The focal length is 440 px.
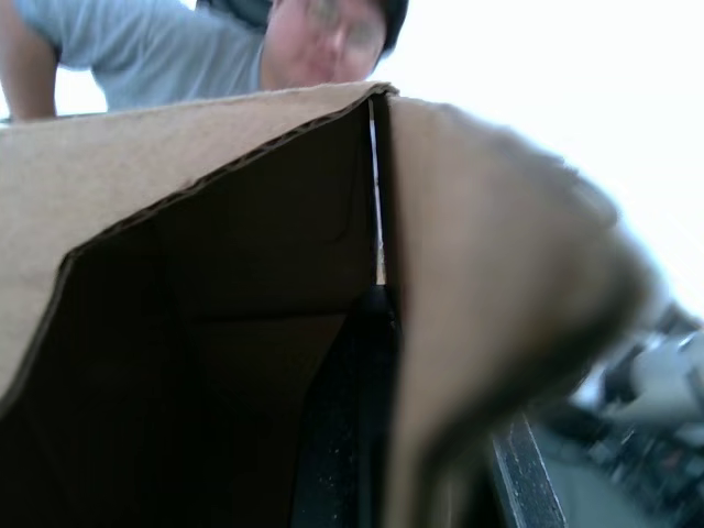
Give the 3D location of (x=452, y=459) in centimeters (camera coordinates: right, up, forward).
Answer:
(1.5, -2.9, 6.3)

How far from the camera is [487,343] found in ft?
0.172

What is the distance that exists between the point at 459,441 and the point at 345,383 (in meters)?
0.019

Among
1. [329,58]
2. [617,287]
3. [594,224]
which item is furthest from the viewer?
[329,58]

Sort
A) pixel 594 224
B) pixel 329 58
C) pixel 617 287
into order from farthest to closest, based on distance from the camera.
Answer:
pixel 329 58, pixel 617 287, pixel 594 224

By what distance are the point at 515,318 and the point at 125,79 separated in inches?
32.22

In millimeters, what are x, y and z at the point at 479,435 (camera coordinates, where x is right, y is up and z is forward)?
(18, -25, 63)

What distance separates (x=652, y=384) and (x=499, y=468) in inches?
13.80

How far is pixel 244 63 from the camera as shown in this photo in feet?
2.247

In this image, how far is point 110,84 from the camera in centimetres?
70.5

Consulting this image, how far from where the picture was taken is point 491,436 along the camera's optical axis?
0.062 m

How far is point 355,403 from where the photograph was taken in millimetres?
68

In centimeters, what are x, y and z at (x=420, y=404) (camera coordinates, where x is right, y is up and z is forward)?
(1.0, -2.2, 6.7)

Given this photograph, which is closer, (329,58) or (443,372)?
(443,372)

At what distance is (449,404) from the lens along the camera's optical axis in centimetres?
6.3

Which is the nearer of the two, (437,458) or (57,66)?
(437,458)

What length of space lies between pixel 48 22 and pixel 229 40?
10.95 inches

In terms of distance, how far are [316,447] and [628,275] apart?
0.053 meters

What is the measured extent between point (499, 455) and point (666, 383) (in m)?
0.349

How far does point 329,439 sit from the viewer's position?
0.063 meters

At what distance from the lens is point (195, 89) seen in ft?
2.269

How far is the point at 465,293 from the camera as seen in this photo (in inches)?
2.27
